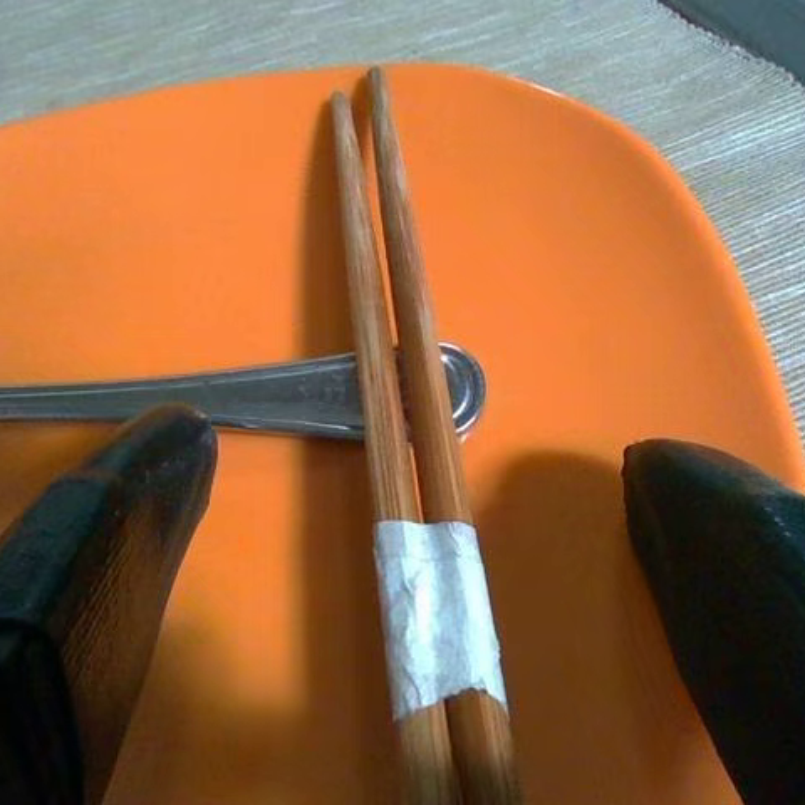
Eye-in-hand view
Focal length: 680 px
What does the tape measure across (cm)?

Around 1.3 cm

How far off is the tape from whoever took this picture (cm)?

Around 8.1 cm

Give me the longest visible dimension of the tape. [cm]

Around 2.1 cm

